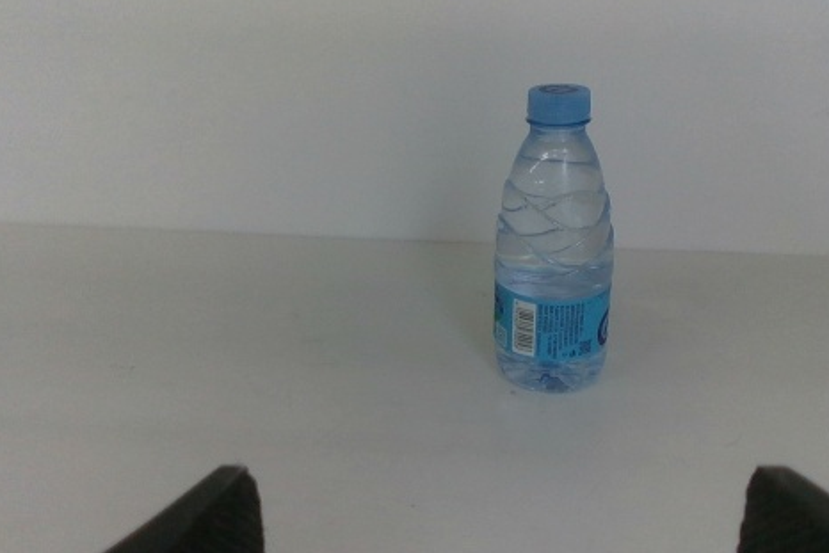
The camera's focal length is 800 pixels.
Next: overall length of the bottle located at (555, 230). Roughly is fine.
roughly 165 mm
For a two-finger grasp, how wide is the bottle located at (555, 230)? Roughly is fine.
roughly 61 mm
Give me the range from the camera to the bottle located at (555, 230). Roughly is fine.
roughly 410 mm
